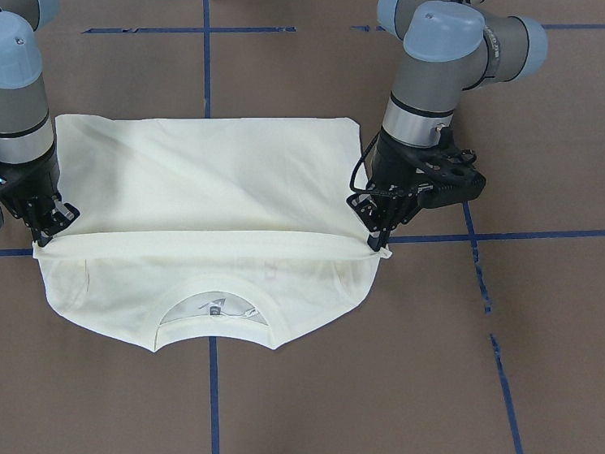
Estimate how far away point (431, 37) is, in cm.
57.9
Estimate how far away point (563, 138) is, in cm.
94.1
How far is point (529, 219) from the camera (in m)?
0.878
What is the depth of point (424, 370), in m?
0.773
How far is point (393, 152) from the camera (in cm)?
66.0
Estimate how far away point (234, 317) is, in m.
0.787
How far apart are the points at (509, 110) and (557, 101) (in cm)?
8.8
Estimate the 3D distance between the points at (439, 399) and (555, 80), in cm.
59.7
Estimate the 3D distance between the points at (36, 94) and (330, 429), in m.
0.553
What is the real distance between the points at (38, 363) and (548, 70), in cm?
96.7
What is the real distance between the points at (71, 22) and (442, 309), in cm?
77.5
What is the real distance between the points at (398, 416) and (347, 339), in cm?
11.5
